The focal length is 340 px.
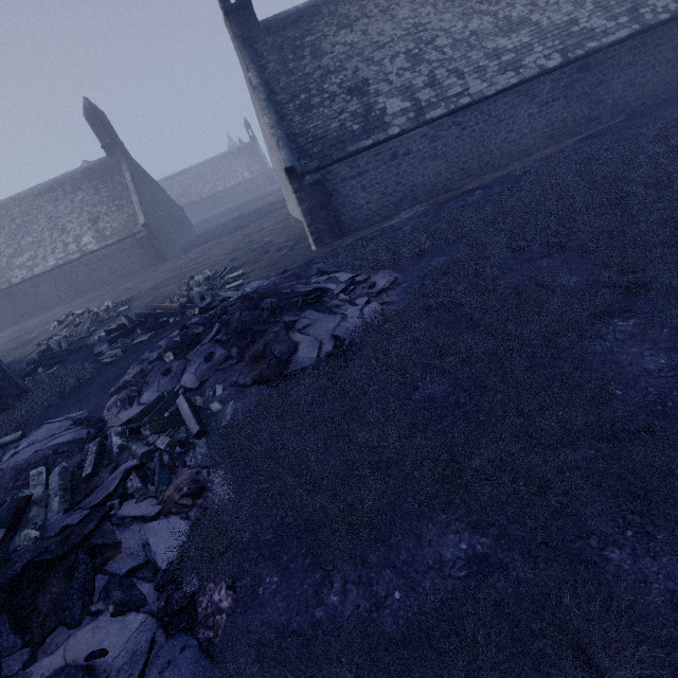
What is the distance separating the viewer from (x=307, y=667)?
2.65m

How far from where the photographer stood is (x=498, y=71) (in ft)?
44.1

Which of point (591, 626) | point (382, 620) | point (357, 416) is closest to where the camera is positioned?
point (591, 626)

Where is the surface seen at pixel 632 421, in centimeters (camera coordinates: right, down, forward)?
(288, 80, 332)

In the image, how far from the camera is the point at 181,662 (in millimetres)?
3109

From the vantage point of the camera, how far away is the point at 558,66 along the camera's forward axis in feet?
43.4

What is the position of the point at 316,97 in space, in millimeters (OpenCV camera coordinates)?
(-948, -10031, 14109)

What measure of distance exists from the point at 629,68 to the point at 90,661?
22868 millimetres

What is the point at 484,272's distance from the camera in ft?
22.7

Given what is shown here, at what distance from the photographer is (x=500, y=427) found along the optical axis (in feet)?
12.1

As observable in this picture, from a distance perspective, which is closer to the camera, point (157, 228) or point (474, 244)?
point (474, 244)

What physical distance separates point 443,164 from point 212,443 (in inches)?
556

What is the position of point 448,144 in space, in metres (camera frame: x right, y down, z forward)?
(4.48, -7.94, 13.85)

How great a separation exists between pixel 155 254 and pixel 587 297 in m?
30.2

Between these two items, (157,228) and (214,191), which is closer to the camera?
(157,228)

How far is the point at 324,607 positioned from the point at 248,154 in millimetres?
79971

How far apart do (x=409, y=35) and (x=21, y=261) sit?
106 feet

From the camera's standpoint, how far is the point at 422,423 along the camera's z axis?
4.25 m

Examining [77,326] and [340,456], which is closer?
[340,456]

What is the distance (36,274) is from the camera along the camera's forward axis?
88.4ft

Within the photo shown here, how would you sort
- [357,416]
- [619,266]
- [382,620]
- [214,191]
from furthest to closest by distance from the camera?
[214,191]
[619,266]
[357,416]
[382,620]

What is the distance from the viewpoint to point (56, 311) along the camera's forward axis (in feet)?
86.6

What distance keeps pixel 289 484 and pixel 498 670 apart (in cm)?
250
